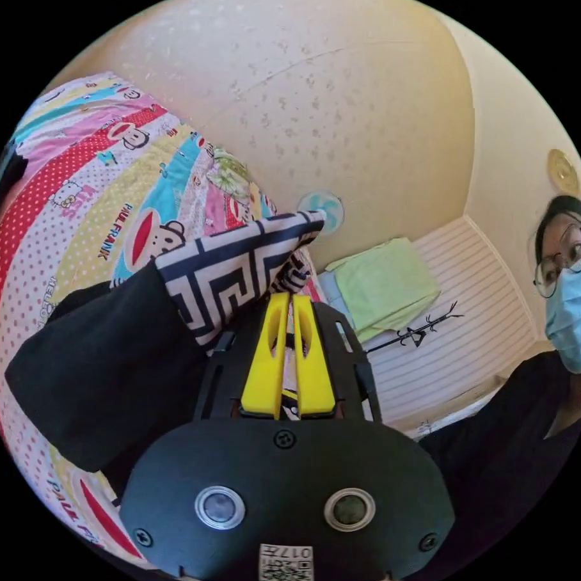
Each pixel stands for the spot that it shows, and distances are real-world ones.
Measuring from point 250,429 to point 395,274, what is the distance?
2.014 m

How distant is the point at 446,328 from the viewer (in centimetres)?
149.6

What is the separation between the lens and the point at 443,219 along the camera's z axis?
169.8 cm

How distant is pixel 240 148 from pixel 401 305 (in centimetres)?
184.5

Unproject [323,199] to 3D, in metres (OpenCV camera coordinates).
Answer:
(0.206, -0.572, 1.053)

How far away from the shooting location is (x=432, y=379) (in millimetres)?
1432

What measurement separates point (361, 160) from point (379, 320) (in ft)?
4.707

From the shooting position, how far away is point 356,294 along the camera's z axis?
5.872ft

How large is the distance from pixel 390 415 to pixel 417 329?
102.7 cm

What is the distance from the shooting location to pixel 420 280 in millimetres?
1580

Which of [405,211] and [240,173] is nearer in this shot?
[240,173]

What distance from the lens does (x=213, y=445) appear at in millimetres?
41

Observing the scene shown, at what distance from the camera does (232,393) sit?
6.2 cm

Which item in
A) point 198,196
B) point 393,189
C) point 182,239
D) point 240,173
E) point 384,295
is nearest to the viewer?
point 182,239

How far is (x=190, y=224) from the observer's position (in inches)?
16.68

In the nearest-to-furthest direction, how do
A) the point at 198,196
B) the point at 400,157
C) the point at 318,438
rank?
the point at 318,438, the point at 198,196, the point at 400,157

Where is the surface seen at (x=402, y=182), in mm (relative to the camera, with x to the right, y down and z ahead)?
(959, -946, 1229)

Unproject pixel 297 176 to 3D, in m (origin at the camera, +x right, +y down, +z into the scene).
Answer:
(0.048, -0.774, 1.097)

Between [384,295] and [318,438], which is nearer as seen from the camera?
[318,438]

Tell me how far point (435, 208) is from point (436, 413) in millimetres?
2276

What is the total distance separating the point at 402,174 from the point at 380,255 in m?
0.902

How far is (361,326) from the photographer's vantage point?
167.8cm

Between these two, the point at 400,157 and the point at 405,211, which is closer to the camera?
the point at 400,157
